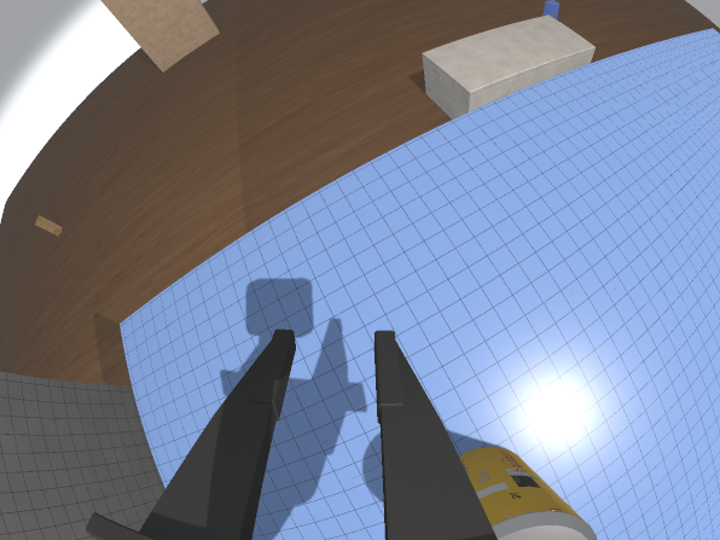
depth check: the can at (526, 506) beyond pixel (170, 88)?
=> No
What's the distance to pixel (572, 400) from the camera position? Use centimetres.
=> Around 18.4 centimetres
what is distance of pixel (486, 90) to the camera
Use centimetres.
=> Around 101.4 centimetres
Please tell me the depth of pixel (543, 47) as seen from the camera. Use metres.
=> Around 1.004 metres
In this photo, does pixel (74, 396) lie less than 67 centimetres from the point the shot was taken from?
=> Yes
